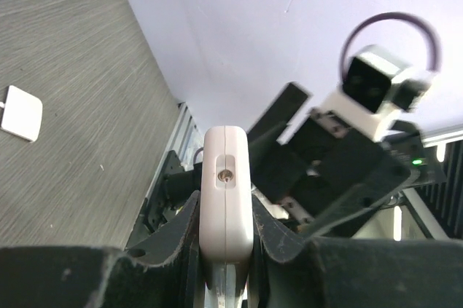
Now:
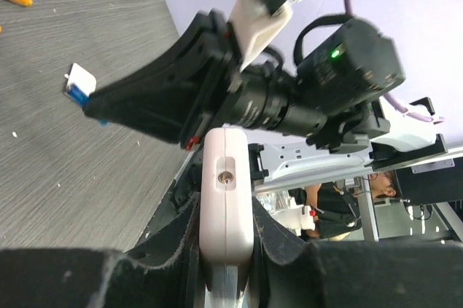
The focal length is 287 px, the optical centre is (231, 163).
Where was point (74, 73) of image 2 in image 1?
[10, 99]
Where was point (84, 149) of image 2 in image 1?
[35, 194]
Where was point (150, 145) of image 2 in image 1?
[116, 166]
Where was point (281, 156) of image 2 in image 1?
hidden
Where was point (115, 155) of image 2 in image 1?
[75, 190]
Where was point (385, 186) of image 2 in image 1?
hidden
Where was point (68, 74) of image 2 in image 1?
[3, 102]
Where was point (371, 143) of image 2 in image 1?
hidden
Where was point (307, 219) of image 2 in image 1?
hidden
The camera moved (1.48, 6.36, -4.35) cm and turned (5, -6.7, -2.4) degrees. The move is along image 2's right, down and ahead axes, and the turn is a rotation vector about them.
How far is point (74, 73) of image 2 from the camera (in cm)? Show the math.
Match in image 1: (10, 99)
Lens distortion: small
With the camera's turn undone = (10, 99) rotated by (-5, 6.7, 2.4) degrees = (64, 121)
Disparity in y = 121 - 73 = 48 px
Pixels from centre = 121 - 163 = -42 px
Depth = (focal length * move down - pixels from centre * move ahead) / disparity = (287 * 6.36 - (-42) * (-4.35)) / 48 = (1825.32 - 182.7) / 48 = 1642.62 / 48 = 34.2 cm
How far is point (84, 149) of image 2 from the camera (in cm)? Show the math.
Match in image 1: (35, 194)
Lens distortion: small
With the camera's turn undone = (35, 194) rotated by (-5, 6.7, 2.4) degrees = (77, 209)
Disparity in y = 209 - 149 = 60 px
Pixels from centre = 209 - 163 = 46 px
Depth = (focal length * move down - pixels from centre * move ahead) / disparity = (287 * 6.36 - 46 * (-4.35)) / 60 = (1825.32 - (-200.1)) / 60 = 2025.42 / 60 = 33.8 cm
